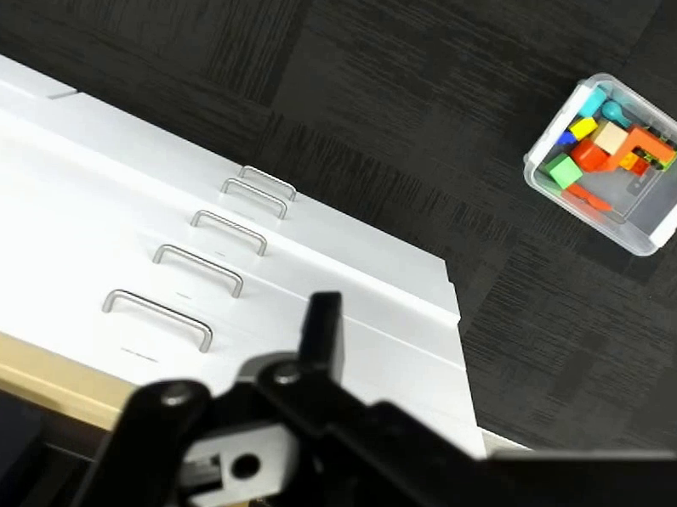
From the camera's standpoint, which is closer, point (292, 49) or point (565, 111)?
point (565, 111)

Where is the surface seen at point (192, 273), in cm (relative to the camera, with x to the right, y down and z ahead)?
(-18.1, 2.5, 80.6)

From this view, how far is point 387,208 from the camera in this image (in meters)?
1.414

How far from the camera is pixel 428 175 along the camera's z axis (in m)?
1.379

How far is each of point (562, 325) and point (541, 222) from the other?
271 mm

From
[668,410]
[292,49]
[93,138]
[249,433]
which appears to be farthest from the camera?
[668,410]

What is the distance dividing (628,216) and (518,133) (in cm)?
31.3

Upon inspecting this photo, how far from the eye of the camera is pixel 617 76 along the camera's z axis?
126.8 centimetres

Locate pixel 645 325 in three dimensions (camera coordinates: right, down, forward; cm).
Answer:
(74.5, 17.6, 145.5)

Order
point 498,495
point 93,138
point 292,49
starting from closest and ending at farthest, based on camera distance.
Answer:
point 498,495, point 93,138, point 292,49

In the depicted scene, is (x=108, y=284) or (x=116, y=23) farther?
(x=116, y=23)

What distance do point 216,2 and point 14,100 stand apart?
0.445 metres

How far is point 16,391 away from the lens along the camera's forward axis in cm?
53.4

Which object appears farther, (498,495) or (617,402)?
(617,402)

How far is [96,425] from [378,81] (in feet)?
3.192

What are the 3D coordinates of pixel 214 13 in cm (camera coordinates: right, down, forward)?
(-25.0, -49.2, 130.6)

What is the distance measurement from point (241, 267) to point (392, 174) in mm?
600

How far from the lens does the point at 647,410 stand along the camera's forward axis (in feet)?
5.034

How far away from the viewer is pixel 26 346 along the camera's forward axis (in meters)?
0.563

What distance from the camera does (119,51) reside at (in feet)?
4.436

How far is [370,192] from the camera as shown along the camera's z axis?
140.5 centimetres

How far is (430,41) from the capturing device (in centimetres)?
128.1

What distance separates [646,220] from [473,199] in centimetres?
37.8
